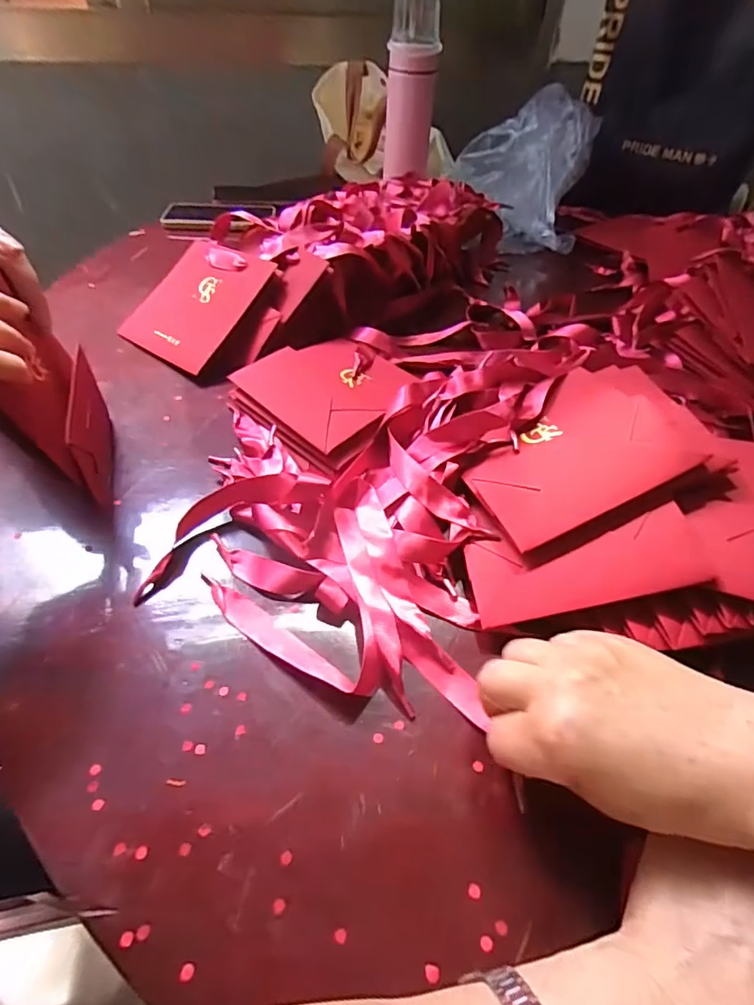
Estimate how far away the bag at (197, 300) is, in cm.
54.1
